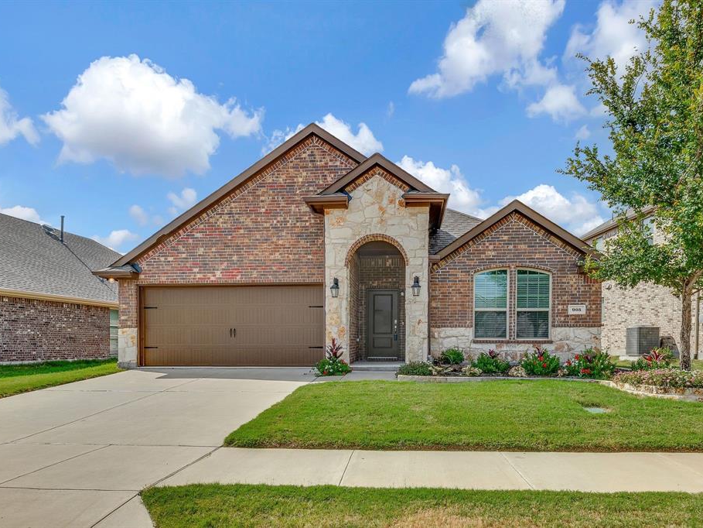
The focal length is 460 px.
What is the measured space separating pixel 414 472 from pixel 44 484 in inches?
150

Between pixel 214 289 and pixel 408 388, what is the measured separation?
7.04 metres

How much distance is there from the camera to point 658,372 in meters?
8.62

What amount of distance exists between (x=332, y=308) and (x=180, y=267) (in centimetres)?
468

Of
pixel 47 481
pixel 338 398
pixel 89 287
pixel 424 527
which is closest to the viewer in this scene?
pixel 424 527

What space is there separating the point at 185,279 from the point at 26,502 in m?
9.30

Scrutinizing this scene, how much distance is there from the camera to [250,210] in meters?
13.3

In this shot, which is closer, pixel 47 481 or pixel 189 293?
pixel 47 481

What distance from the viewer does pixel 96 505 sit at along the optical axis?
4.16 metres

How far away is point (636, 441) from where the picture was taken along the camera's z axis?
574cm

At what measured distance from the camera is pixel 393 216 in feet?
39.8

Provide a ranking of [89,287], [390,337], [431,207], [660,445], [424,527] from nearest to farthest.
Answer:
[424,527] → [660,445] → [431,207] → [390,337] → [89,287]

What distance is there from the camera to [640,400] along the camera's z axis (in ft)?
25.5

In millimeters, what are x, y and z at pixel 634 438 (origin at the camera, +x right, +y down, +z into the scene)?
(3671, 2259, 5835)

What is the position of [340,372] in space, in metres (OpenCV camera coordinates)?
(-0.27, 2.67, 11.28)

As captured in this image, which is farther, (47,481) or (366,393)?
(366,393)

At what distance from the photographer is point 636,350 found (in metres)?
18.8

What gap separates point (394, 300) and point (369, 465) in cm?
996

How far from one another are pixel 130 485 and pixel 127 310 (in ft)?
32.3

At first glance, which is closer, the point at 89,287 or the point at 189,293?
the point at 189,293

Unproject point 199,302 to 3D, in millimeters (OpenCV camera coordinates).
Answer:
(-4446, 1114, 13395)

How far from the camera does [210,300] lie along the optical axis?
525 inches

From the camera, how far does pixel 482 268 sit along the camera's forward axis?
1204 cm
